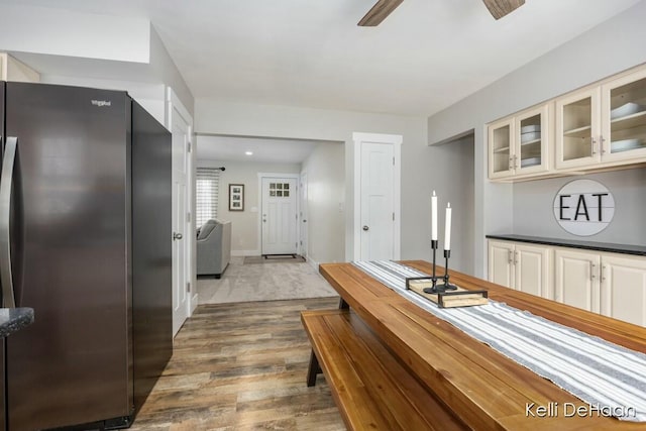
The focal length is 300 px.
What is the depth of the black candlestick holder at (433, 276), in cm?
129.9
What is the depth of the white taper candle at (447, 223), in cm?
121.5
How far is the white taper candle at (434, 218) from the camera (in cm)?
128.4
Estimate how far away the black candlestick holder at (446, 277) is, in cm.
129.3
